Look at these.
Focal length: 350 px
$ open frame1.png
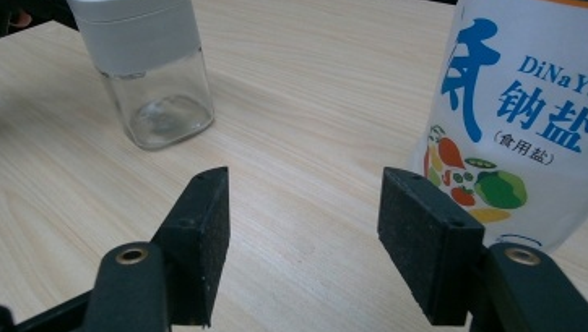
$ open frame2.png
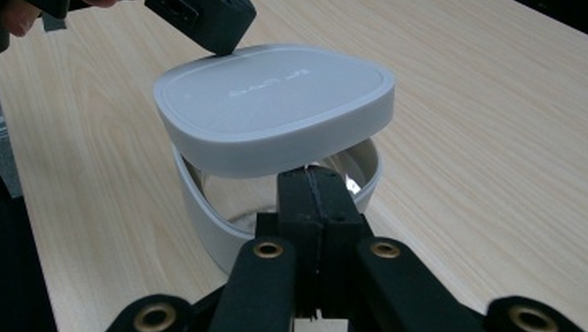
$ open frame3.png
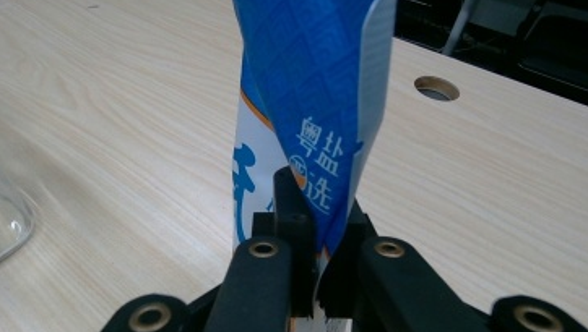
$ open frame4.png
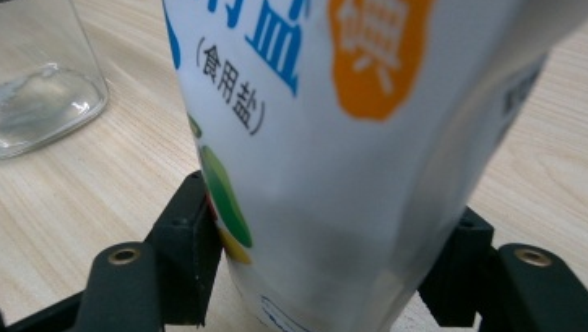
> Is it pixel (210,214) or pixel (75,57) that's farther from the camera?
Pixel (75,57).
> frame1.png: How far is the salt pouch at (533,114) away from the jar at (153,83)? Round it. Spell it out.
Twenty-three centimetres.
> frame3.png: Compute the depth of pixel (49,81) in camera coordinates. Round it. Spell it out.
Thirty-four centimetres.
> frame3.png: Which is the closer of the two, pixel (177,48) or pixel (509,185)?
Pixel (509,185).
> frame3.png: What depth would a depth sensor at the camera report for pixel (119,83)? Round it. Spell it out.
Thirty-five centimetres.
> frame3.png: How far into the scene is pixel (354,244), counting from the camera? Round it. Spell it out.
Eight centimetres.
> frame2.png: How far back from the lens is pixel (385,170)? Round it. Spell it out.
Twenty-seven centimetres.
